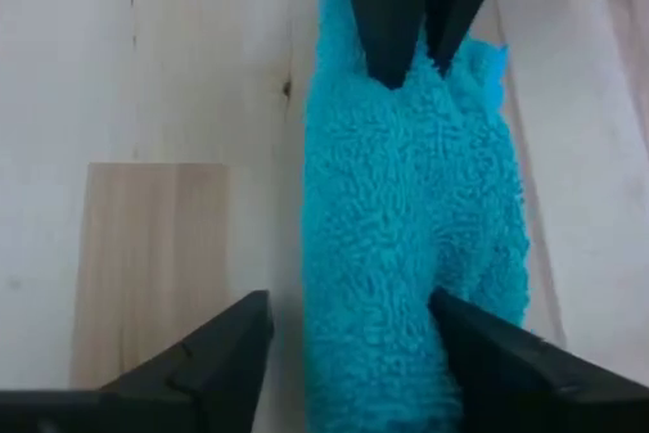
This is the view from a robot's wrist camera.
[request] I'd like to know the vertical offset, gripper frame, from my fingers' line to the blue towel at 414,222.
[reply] About 2.4 cm up.
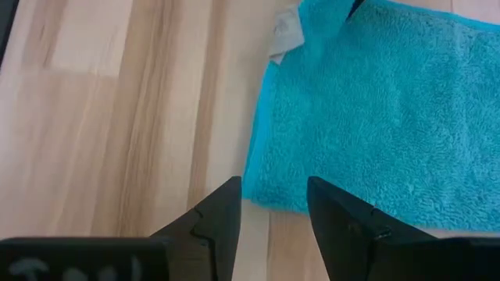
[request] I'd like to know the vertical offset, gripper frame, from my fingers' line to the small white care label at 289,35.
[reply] About 6.2 cm up.
